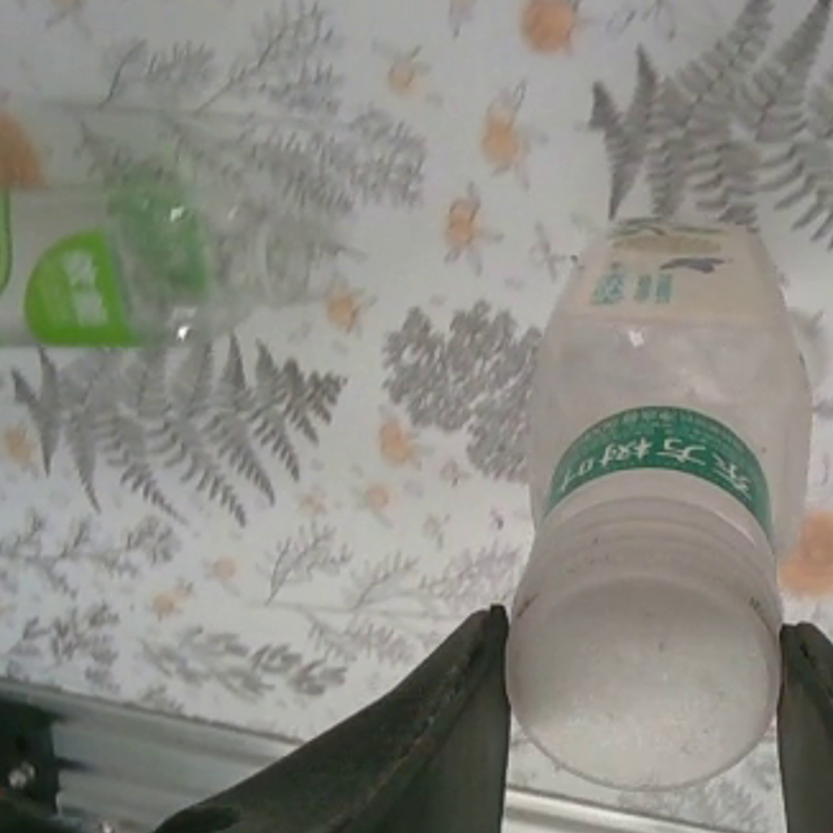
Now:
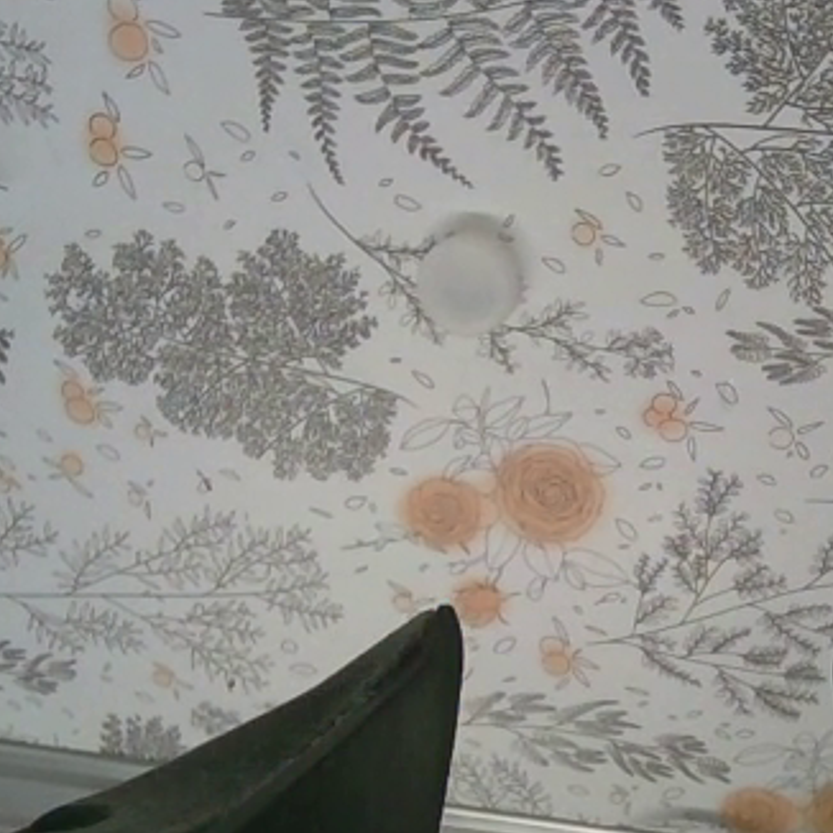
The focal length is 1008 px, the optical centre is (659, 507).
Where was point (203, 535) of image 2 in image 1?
[487, 566]
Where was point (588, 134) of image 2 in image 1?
out of view
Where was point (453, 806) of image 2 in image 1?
[679, 822]
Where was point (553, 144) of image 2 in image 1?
out of view
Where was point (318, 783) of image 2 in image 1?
on the gripper
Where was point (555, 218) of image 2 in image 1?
out of view
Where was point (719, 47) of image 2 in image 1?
out of view
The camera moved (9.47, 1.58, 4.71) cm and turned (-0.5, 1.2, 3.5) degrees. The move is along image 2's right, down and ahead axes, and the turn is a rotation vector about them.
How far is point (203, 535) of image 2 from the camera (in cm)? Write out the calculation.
In image 1: (487, 566)
Lens distortion: small
Without the rotation = (487, 566) rotated by (0.5, -1.2, -3.5) degrees = (469, 568)
Parallax in x = 469 - 203 = 266 px
Pixels from centre = 469 - 659 = -190 px
Depth = (focal length * move right - pixels from centre * move ahead) / parallax = (1008 * 9.47 - (-190) * 4.71) / 266 = (9545.76 - (-894.9)) / 266 = 10440.66 / 266 = 39.3 cm
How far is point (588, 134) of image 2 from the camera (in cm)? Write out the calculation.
In image 1: out of view, so can't triangulate
Depth by eye: about 31.2 cm
